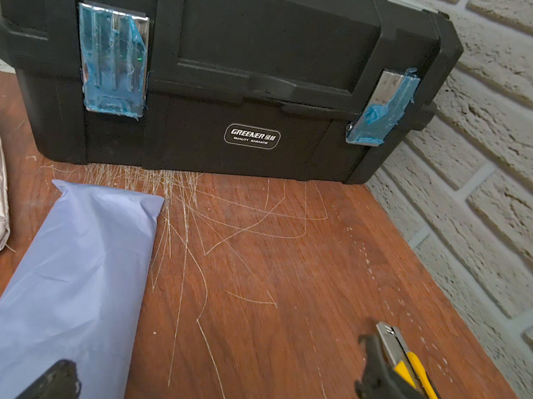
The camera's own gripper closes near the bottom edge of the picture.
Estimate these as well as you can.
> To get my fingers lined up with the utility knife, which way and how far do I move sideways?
Right: 0.147 meters
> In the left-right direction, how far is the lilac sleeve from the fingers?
Left: 0.093 meters
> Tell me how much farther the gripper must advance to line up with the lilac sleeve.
Approx. 0.070 meters
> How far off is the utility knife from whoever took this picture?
Approx. 0.228 meters
